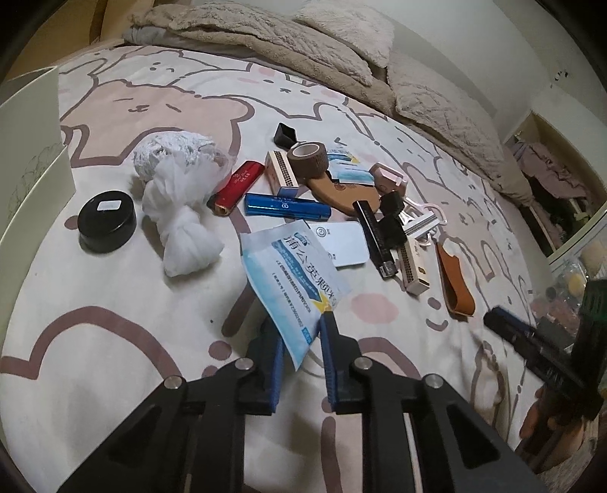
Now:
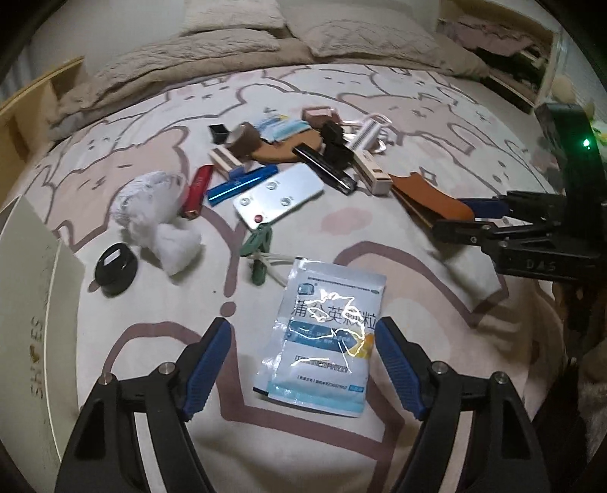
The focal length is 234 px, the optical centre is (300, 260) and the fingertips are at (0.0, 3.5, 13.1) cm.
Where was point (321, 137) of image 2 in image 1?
[380, 201]
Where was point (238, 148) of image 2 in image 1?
[301, 167]
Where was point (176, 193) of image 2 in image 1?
[216, 177]
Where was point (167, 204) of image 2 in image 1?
[201, 185]
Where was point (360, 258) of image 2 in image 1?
[374, 352]
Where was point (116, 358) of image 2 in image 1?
[59, 335]
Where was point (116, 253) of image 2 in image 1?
[116, 203]
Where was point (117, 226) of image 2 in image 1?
[132, 171]
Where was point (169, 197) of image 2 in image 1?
[206, 177]
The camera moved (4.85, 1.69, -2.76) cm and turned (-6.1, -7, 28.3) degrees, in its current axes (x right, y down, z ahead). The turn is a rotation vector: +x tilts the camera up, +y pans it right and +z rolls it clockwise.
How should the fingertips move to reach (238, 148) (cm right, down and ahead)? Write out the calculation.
Same point in image 1: (301, 167)
Lens distortion: too large to triangulate
Depth ≈ 24.7 cm
Right of the camera ≈ -7.4 cm
Down from the camera ≈ -13.2 cm
From the fingertips = (right, down, depth) - fingertips = (-7.4, -13.2, 24.7) - (0.0, 3.5, 13.1) = (-7.4, -16.7, 11.6) cm
If I closed now, would that point be between the fingertips? no
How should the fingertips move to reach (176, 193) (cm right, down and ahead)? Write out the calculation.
Same point in image 1: (216, 177)
Lens distortion: too large to triangulate
Depth ≈ 20.2 cm
Right of the camera ≈ -12.3 cm
Down from the camera ≈ -6.6 cm
From the fingertips = (right, down, depth) - fingertips = (-12.3, -6.6, 20.2) - (0.0, 3.5, 13.1) = (-12.3, -10.1, 7.1) cm
If I closed now, would that point be between the fingertips? no
